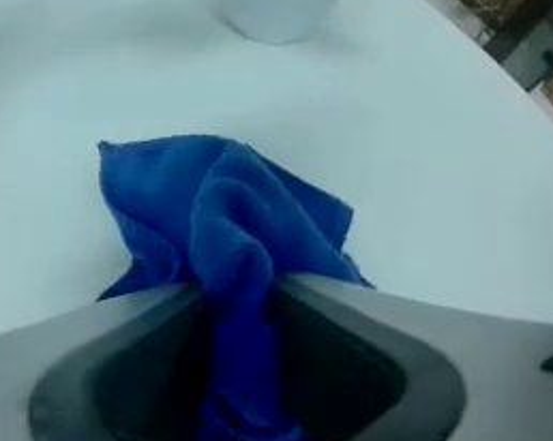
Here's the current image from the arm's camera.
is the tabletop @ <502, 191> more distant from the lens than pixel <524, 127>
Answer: No.
